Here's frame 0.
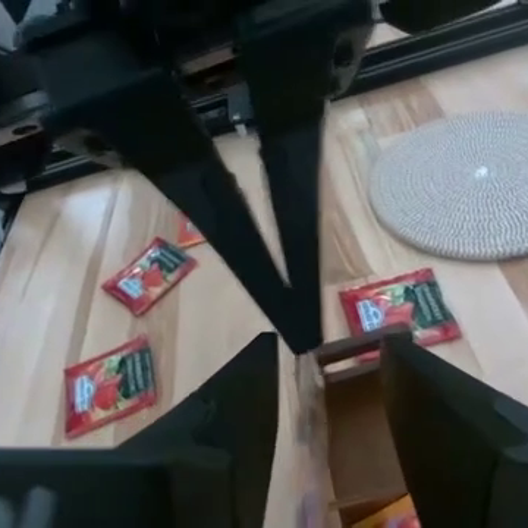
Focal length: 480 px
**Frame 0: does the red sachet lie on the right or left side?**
left

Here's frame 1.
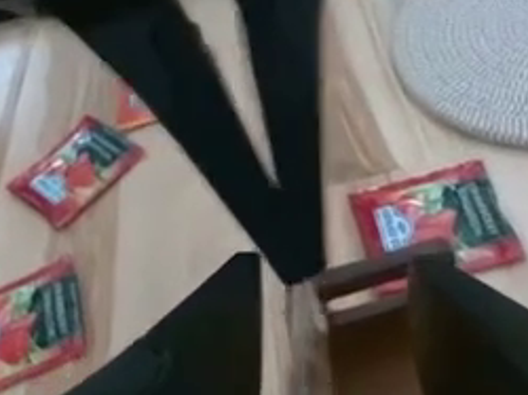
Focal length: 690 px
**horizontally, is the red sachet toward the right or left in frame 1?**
left

